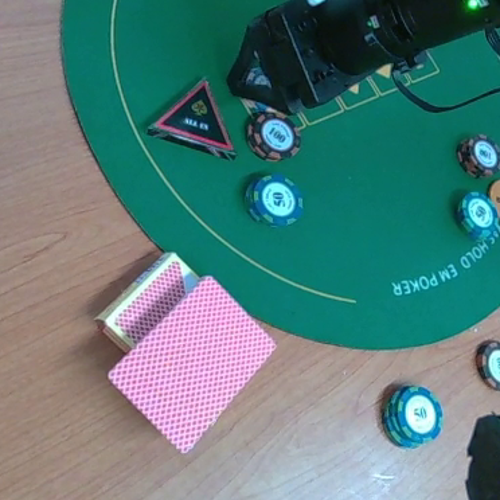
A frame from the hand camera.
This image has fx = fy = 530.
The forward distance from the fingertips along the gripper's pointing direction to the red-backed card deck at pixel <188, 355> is 7.5 inches.
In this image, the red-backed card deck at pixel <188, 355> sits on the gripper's left.
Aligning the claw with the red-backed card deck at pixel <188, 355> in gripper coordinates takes 0.9 inches to the left and 4.4 inches down.
